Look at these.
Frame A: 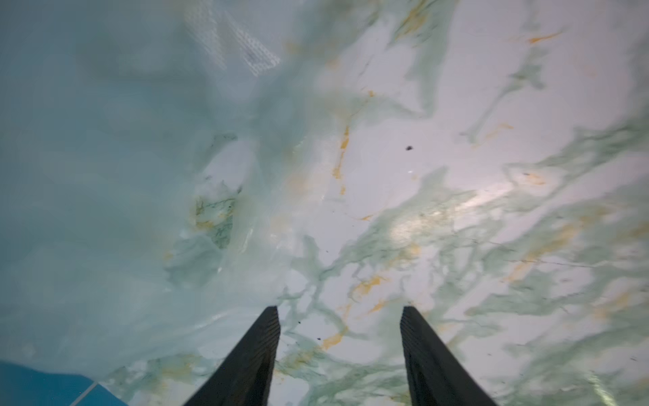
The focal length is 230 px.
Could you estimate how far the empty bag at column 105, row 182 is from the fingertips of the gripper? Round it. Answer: 17 cm
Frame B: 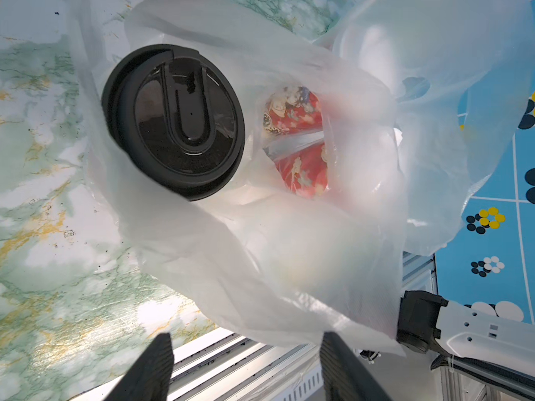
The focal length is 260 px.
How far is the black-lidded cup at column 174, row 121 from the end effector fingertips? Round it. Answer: 12 cm
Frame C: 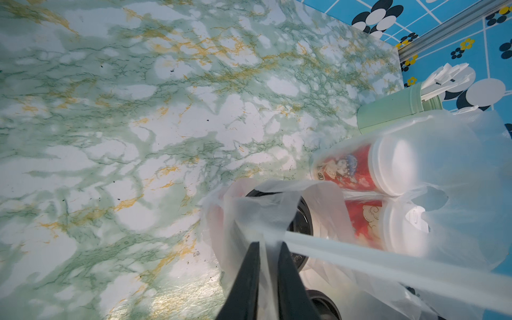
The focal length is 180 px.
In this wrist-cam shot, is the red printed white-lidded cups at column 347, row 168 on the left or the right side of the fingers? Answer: right
